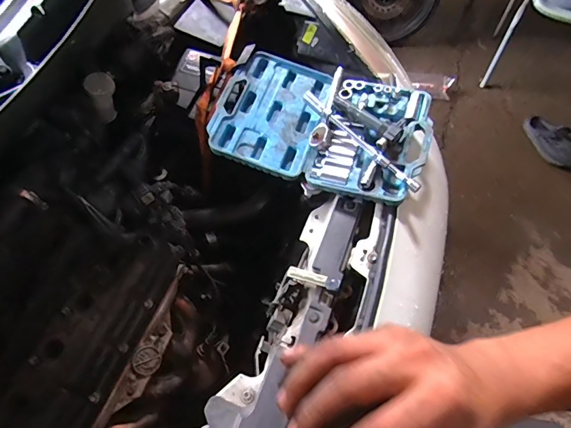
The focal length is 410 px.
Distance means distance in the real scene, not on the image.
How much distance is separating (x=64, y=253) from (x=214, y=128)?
330 mm

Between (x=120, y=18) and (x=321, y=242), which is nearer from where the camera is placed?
(x=321, y=242)

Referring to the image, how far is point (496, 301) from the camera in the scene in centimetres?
144.1

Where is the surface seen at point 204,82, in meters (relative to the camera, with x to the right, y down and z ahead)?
(-0.170, -0.277, 0.866)

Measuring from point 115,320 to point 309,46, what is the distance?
67.9 cm

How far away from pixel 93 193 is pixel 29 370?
285mm

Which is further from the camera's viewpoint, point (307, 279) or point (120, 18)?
point (120, 18)

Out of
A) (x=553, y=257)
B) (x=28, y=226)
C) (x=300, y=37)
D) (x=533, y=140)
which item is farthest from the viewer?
(x=533, y=140)

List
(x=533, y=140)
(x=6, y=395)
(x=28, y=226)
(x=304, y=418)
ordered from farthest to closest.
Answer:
(x=533, y=140) > (x=28, y=226) > (x=6, y=395) > (x=304, y=418)

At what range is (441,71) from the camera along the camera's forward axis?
6.445 ft

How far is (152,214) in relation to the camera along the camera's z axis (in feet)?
2.492

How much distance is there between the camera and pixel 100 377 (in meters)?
0.653

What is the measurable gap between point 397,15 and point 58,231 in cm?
179.9

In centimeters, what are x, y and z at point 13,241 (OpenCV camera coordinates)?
(-43.1, 4.4, 65.2)

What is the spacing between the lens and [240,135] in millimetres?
757

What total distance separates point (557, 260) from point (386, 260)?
3.815ft

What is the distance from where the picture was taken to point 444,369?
23.1 centimetres

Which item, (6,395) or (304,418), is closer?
(304,418)

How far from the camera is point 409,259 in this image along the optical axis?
674 millimetres

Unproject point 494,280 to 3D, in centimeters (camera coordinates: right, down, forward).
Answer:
(73.6, 23.4, 145.2)

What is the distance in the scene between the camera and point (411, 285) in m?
0.663

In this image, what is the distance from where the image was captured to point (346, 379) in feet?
0.767

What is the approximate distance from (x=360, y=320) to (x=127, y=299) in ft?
1.257
